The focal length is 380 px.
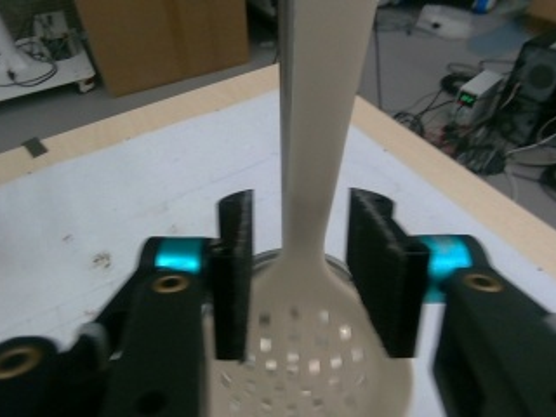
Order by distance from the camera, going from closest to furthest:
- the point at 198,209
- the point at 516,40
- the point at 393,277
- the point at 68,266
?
1. the point at 393,277
2. the point at 68,266
3. the point at 198,209
4. the point at 516,40

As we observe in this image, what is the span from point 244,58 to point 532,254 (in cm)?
185.9

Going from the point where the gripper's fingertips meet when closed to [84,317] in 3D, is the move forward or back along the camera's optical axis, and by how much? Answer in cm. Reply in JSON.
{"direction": "forward", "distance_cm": 19.9}

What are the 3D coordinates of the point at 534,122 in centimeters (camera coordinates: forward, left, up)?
(140.1, -93.0, 31.3)

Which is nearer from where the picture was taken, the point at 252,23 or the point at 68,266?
the point at 68,266

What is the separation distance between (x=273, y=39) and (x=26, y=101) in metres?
1.318

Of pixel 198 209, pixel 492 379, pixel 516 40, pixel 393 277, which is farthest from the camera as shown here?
pixel 516 40

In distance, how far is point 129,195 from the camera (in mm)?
412

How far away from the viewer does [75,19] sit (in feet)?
6.538

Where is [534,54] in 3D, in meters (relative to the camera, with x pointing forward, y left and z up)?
(1.315, -0.873, 0.525)

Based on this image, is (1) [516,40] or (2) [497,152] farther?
(1) [516,40]

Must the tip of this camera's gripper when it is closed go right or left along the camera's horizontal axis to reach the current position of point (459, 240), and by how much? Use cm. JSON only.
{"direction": "right", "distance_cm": 3.4}

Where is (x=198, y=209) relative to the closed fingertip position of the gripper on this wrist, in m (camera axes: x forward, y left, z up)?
(0.283, 0.087, 0.005)

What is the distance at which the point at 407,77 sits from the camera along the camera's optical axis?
189.8 cm

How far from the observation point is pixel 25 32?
1.971 metres

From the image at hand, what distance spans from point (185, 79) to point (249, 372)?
6.417ft

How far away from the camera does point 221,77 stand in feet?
6.210

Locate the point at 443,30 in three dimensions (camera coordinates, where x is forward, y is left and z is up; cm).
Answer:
(223.7, -97.0, 104.3)

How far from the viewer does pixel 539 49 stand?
1.295 metres

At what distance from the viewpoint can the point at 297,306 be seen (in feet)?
0.448

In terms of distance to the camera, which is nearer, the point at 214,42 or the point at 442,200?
the point at 442,200

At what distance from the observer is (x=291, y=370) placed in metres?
0.139

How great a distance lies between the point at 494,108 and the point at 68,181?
5.294 feet

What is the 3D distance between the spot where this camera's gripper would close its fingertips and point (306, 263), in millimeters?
17

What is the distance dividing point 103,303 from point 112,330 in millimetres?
292

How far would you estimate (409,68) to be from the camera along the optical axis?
1952mm

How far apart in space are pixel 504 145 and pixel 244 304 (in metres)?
1.685
